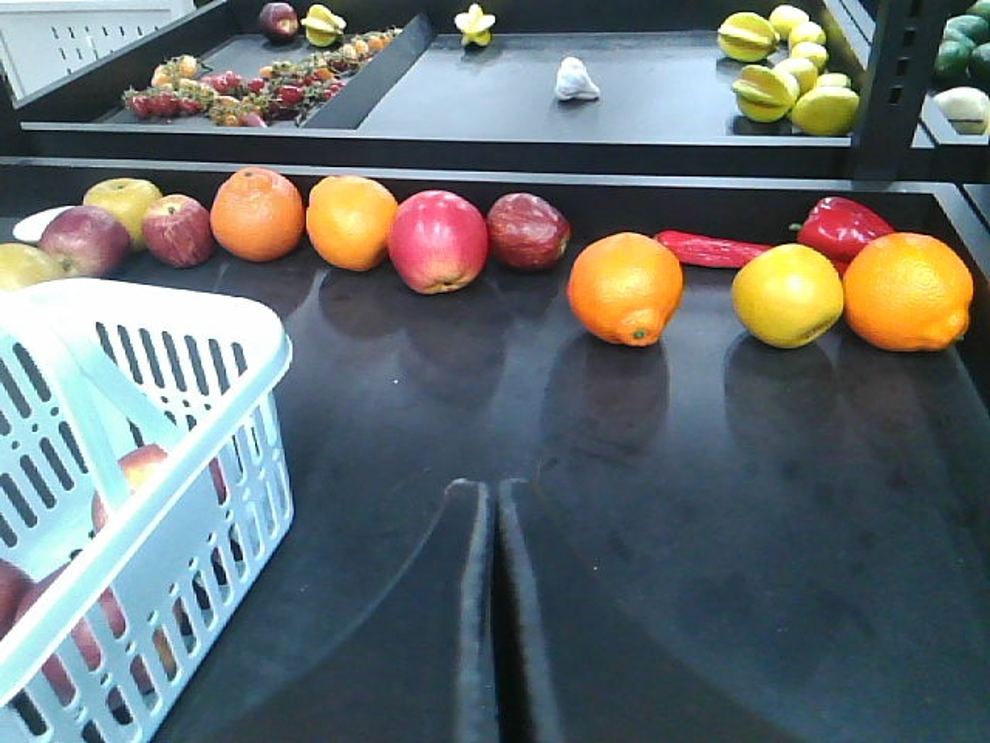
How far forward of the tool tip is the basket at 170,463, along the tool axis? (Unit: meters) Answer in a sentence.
The forward distance from the fingertips along the gripper's pointing direction to the basket at 170,463 is 0.200 meters.
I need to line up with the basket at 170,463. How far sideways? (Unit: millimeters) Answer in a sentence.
Seen from the wrist camera, the basket at 170,463 is offset from the fingertips by 143 millimeters left.
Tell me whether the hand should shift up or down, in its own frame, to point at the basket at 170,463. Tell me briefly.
You'd move down.
